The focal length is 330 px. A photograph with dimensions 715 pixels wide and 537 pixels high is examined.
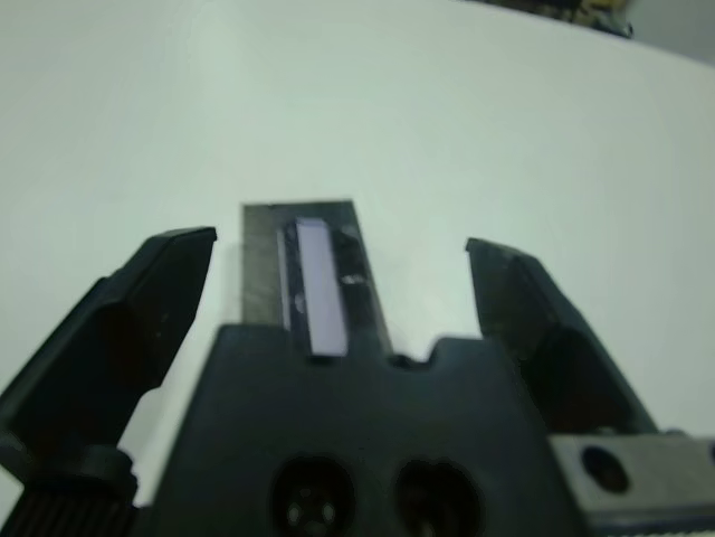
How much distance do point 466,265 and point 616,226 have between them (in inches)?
4.43

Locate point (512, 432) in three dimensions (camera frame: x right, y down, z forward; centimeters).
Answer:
(2.4, 2.3, 4.6)

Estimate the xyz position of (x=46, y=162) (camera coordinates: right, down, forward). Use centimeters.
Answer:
(-18.6, -6.9, 20.7)

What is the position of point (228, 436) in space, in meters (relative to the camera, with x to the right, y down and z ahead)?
(-0.015, 0.022, 0.044)

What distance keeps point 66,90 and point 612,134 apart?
1.454 ft

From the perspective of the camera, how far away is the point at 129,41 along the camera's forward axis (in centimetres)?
30.3

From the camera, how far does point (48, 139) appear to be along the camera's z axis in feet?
0.72

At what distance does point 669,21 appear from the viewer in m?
1.61

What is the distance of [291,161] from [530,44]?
335mm

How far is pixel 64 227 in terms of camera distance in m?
0.18

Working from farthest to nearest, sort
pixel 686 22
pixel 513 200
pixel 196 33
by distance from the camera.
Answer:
pixel 686 22 > pixel 196 33 > pixel 513 200

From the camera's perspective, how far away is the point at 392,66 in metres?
0.31

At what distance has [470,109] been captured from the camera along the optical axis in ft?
0.91

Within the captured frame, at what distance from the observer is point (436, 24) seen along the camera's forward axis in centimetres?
37.6

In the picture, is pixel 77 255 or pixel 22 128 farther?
pixel 22 128

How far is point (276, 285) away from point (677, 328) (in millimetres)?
211

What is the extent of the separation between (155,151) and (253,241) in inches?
5.08

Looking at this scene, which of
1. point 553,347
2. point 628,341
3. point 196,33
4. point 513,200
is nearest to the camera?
point 553,347

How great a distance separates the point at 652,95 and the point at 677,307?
0.900 feet

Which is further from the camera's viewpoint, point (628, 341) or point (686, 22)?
point (686, 22)

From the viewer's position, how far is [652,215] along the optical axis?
22.0cm

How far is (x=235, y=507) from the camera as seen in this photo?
3.7 centimetres

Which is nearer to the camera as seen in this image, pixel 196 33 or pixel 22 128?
pixel 22 128
